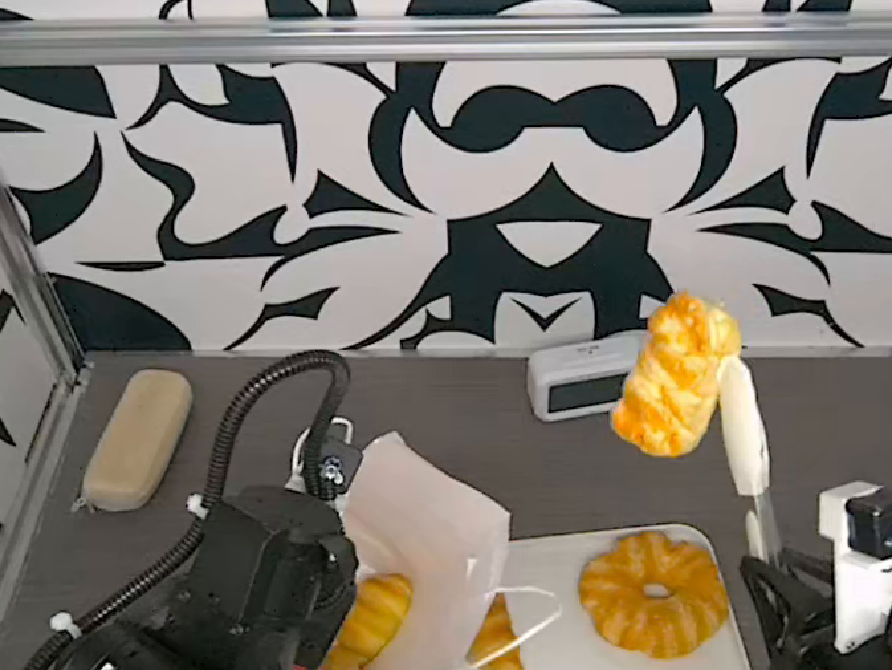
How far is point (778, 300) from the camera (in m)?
1.23
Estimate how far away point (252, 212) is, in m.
1.11
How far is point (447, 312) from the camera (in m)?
1.23
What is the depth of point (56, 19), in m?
0.95
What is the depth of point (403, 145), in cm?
106.9
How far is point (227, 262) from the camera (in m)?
1.16
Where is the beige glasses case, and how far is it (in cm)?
(146, 418), 111.8 cm
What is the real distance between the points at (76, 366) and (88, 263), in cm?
14.9
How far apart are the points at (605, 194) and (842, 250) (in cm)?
28.7
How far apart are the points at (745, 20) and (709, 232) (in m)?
0.25
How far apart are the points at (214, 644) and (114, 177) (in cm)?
73.4
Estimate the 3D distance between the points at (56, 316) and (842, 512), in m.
1.00
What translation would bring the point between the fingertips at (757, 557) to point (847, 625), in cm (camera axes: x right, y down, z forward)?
2.4, 2.8, -10.4
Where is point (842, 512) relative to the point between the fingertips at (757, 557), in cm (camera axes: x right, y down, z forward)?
1.8, -3.6, -11.4
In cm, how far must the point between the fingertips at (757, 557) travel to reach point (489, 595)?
20.4
